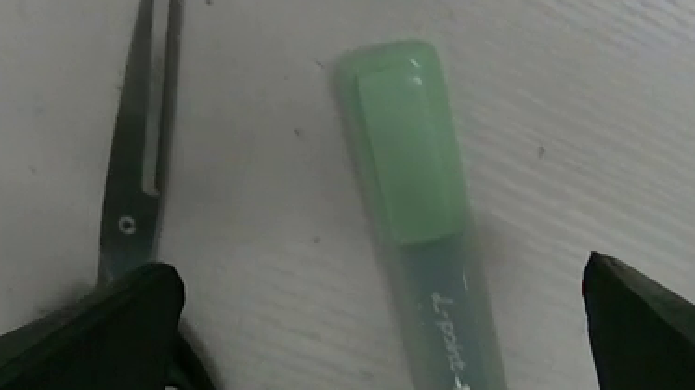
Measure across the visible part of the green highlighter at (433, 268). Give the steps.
Physical span ≈ 2.4 cm
Edges: (387, 279), (478, 259)
Span in pixels = √((478 − 387)² + (279 − 259)²) = 93 px
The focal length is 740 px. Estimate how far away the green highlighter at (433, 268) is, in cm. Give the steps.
Depth = focal length × physical span ÷ span in pixels = 740 × 2.4 ÷ 93 = 19.1 cm
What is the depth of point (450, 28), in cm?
17.5
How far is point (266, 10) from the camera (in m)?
0.17
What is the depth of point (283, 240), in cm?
18.7
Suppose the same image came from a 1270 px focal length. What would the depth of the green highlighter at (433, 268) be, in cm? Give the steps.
Depth = focal length × physical span ÷ span in pixels = 1270 × 2.4 ÷ 93 = 32.8 cm
